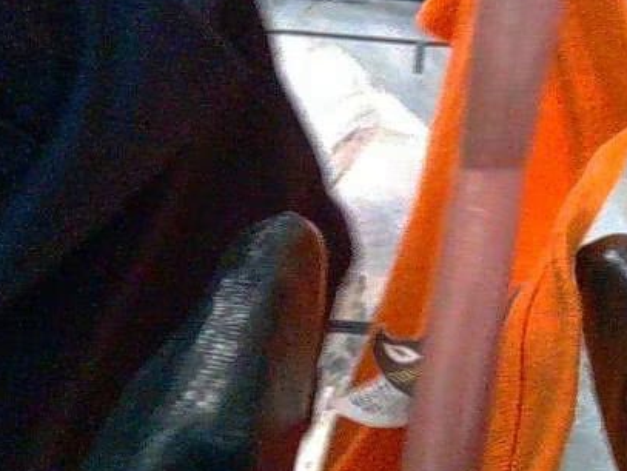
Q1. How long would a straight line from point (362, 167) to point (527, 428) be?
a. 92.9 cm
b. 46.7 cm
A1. a

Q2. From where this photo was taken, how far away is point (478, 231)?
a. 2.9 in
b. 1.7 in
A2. a

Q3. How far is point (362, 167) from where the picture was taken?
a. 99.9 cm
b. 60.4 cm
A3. a

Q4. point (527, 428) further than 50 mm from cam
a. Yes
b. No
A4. a

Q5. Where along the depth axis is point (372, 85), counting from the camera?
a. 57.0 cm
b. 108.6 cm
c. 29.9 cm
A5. b

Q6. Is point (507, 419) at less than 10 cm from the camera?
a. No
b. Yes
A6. b

